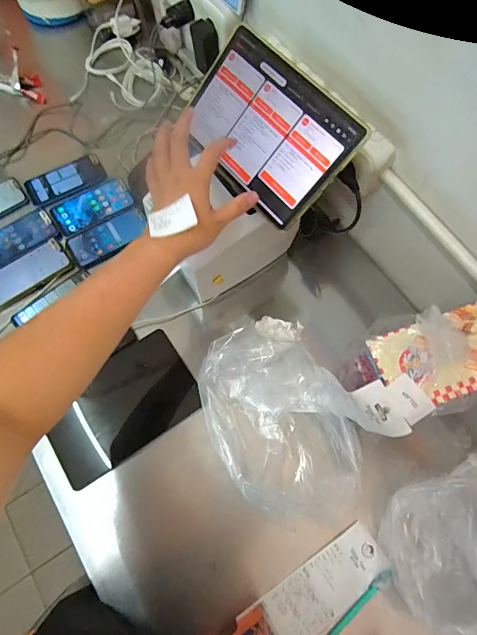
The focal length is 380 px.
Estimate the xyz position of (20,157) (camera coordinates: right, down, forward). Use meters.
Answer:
(-0.472, -0.347, 0.821)

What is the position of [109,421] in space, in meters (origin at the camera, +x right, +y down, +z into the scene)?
(-0.292, 0.235, 0.848)

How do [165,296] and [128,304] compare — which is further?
[165,296]

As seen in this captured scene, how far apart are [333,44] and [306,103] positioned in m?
0.15

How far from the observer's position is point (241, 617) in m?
0.53

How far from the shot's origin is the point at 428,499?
22.02 inches

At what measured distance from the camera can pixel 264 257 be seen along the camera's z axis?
2.259 feet

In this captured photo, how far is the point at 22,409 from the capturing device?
35.8cm

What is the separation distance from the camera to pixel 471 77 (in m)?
0.46

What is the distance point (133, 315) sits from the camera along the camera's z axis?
436mm

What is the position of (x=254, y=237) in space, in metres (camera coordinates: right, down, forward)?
(0.024, -0.125, 0.589)

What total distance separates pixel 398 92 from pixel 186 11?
0.45 meters

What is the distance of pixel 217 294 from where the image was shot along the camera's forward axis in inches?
27.90

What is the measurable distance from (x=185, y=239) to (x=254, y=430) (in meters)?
0.35

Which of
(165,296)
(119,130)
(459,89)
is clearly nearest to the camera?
(459,89)

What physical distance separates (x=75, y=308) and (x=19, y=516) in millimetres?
1295

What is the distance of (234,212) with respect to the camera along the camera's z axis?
1.600 ft

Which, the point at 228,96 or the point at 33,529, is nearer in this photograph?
the point at 228,96

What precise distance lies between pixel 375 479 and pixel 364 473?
0.77 inches

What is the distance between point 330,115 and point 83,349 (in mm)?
418

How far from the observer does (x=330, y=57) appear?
1.925 ft

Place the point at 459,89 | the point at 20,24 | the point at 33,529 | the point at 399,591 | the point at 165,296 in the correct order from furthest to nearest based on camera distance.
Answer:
the point at 33,529 → the point at 20,24 → the point at 165,296 → the point at 399,591 → the point at 459,89

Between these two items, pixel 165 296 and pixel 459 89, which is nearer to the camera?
pixel 459 89
